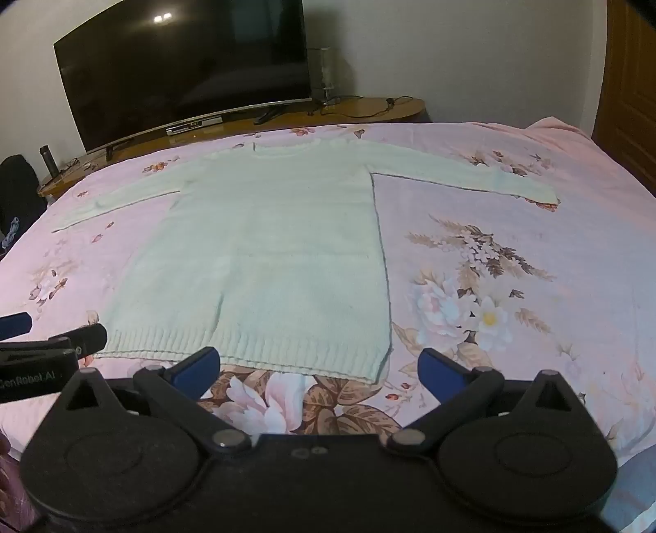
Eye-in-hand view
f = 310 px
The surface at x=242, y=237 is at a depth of 416 mm.
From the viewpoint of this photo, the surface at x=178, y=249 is 413 mm away.
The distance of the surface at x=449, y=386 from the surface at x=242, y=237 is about 368 mm.
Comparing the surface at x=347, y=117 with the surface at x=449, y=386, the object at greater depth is the surface at x=347, y=117.
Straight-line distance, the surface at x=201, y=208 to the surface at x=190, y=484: 510 mm.
